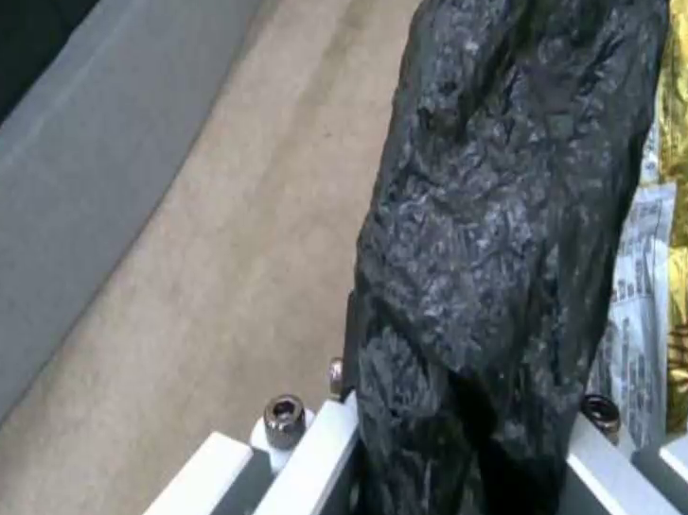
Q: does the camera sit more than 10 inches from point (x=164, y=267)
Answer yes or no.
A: Yes
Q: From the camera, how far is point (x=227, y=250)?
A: Around 23.9 inches
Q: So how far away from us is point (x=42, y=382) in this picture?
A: Around 22.2 inches
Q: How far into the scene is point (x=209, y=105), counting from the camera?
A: Around 28.3 inches
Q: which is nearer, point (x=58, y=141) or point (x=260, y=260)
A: Point (x=58, y=141)
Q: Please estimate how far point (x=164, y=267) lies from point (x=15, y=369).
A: Around 7.0 inches
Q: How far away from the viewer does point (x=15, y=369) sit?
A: Around 21.2 inches
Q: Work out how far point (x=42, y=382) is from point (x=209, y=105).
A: Around 14.2 inches
